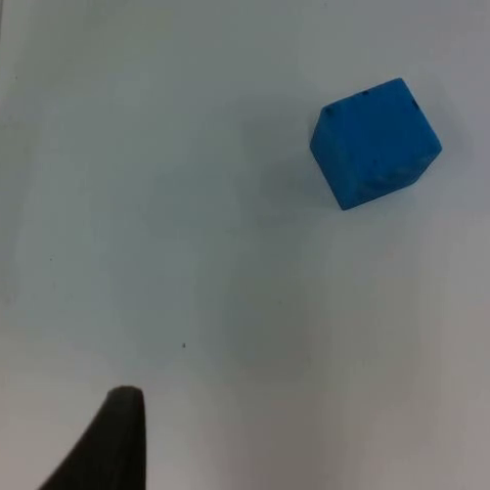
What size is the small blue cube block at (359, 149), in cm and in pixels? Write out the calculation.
Actual size ≈ 6.6 cm
Edges: (321, 168), (425, 117)
Size in the image = sqrt((425 - 321)^2 + (168 - 117)^2) = 116 px
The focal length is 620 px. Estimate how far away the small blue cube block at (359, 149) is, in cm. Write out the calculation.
Distance = focal length * actual size / size in the image = 620 * 6.6 / 116 = 35.3 cm
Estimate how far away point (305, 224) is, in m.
0.39
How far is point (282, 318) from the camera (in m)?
0.37
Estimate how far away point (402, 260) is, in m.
0.38
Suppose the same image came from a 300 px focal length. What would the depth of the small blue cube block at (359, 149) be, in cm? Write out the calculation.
Distance = focal length * actual size / size in the image = 300 * 6.6 / 116 = 17.1 cm
